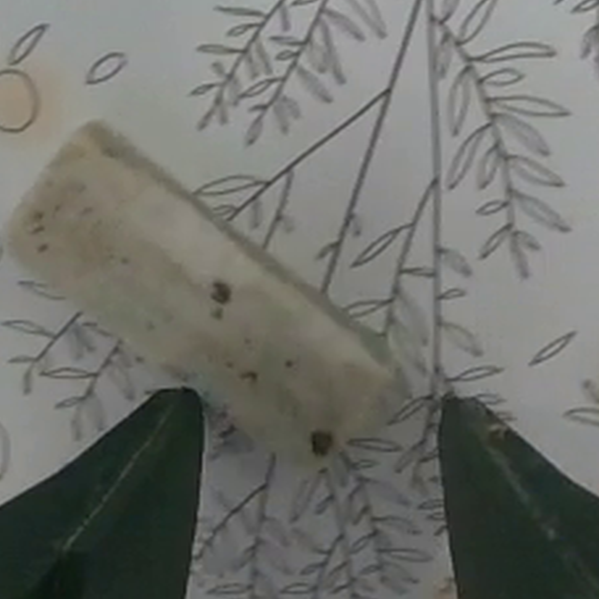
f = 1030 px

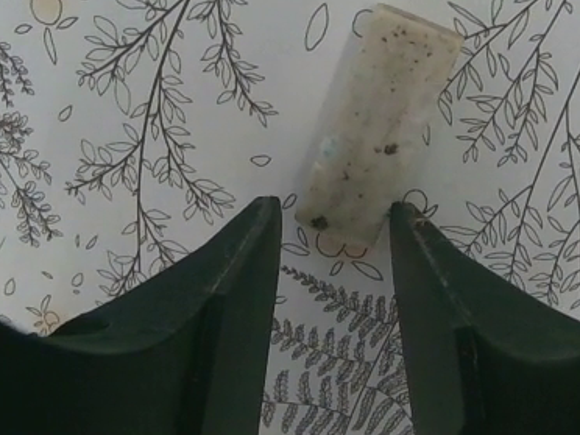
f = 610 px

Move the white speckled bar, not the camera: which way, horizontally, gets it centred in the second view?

left

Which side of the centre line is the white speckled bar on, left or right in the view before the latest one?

left

